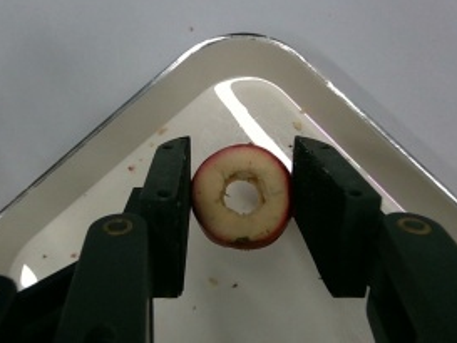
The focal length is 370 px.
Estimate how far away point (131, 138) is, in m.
0.139
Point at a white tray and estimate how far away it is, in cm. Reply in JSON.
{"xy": [241, 92], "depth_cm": 13.9}
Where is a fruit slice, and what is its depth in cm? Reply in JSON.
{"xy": [238, 230], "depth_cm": 8.7}
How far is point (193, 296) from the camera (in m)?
0.124
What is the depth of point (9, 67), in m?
0.167
